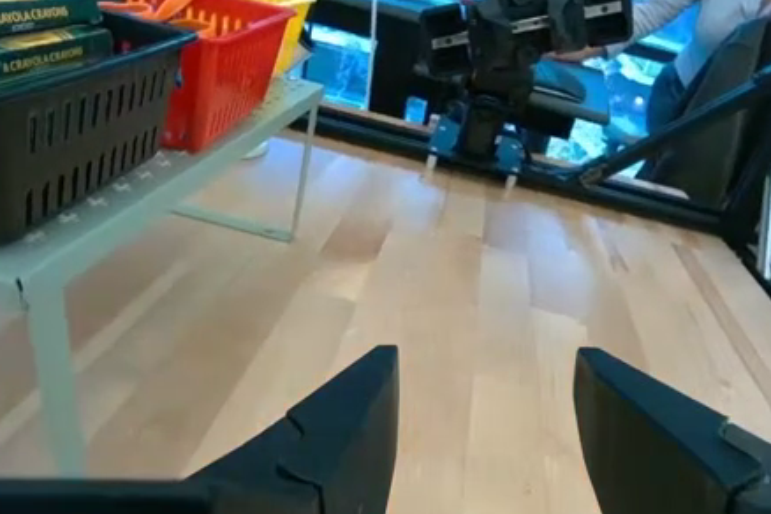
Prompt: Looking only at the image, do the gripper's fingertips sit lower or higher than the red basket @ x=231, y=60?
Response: The gripper's fingertips are lower in the image.

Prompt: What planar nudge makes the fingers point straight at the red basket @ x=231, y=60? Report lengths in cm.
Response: It needs 10.1 centimeters to the left and 5.8 centimeters up.

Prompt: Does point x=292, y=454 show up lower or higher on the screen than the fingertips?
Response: In the camera image, point x=292, y=454 appears lower than the fingertips.

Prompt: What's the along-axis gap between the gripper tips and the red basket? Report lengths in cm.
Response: That'd be 17.8 centimeters.

